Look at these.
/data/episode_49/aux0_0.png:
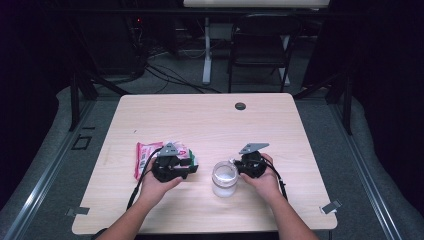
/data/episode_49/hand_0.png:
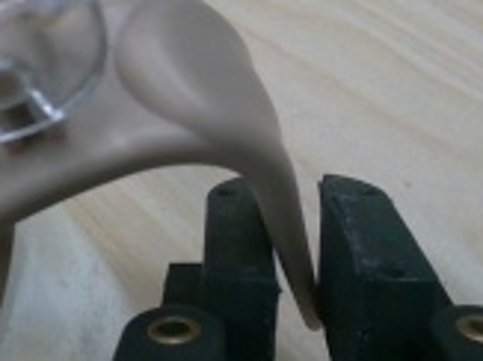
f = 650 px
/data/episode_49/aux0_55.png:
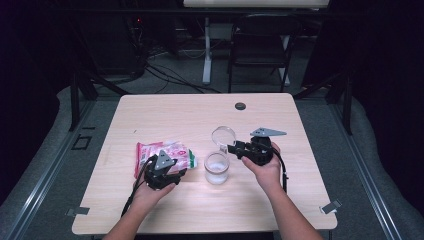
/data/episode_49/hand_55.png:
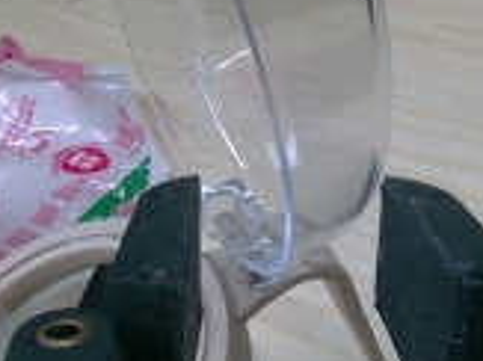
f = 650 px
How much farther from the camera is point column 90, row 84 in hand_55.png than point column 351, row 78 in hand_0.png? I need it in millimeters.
133 mm.
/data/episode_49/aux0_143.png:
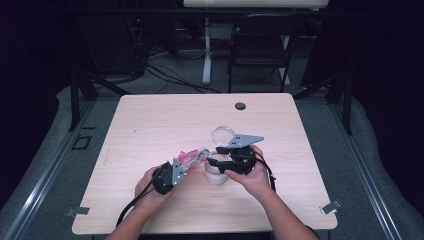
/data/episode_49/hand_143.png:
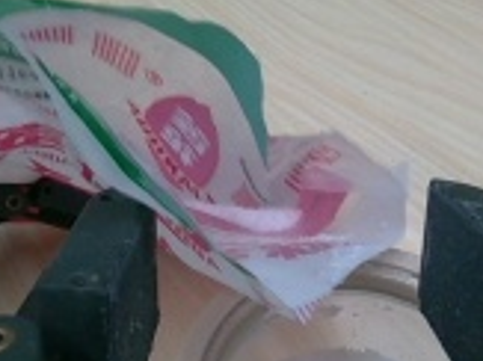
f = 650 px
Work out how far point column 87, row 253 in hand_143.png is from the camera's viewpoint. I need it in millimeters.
79 mm.
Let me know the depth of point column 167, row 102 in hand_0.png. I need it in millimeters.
68 mm.
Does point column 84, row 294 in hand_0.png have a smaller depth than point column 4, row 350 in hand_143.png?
No.
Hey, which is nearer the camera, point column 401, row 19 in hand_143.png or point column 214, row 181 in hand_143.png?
Point column 214, row 181 in hand_143.png.
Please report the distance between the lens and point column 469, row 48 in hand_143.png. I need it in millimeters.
358 mm.
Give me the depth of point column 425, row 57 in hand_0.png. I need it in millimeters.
165 mm.
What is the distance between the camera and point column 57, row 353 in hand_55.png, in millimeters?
65 mm.
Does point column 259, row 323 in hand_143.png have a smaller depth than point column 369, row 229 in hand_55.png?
Yes.
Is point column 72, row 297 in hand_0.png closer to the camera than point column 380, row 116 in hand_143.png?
Yes.
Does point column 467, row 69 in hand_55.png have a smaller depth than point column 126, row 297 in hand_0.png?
No.
